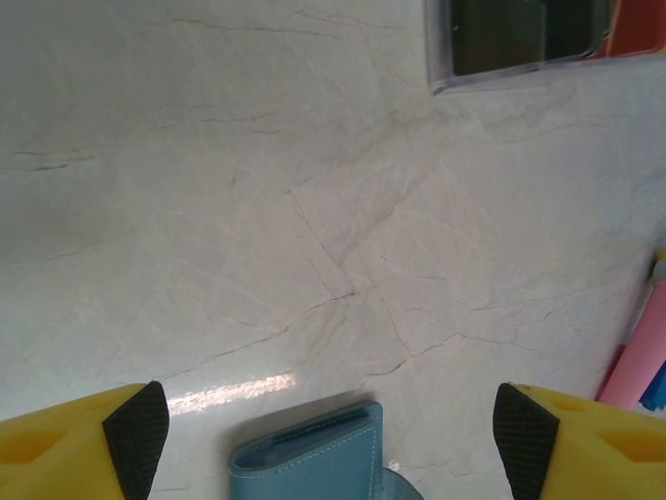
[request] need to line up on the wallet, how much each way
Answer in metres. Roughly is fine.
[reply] 0.00 m left and 0.09 m down
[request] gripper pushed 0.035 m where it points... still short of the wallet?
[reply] yes
